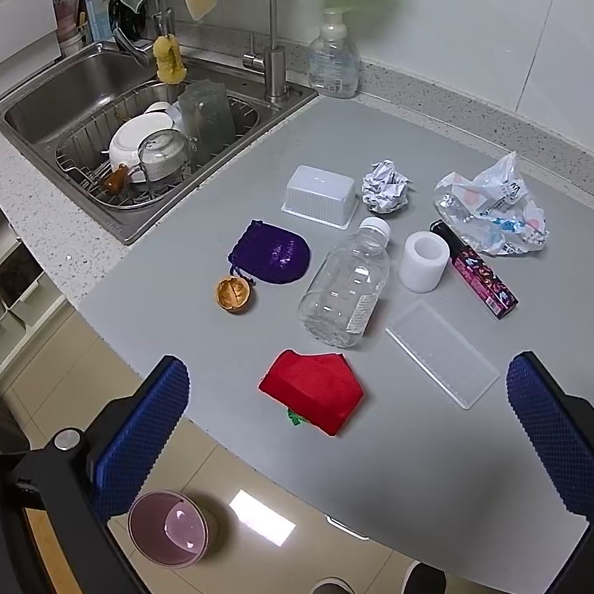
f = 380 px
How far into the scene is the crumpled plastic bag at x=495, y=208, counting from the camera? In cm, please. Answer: 41.3 cm
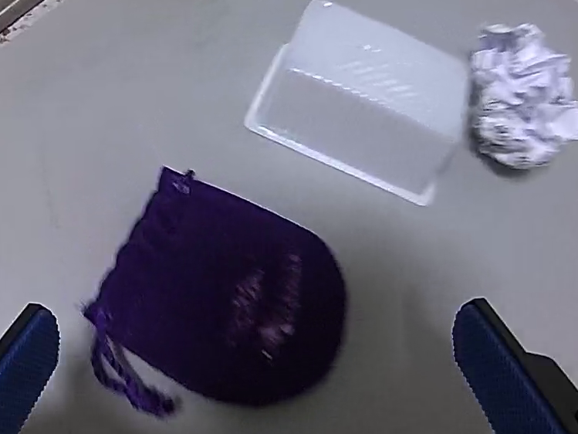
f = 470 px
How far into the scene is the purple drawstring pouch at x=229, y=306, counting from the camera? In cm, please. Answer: 13.8 cm
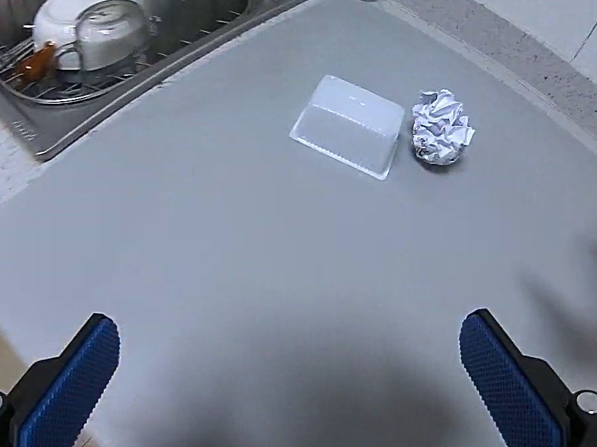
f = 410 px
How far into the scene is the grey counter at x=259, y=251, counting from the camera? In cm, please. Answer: 24.8 cm
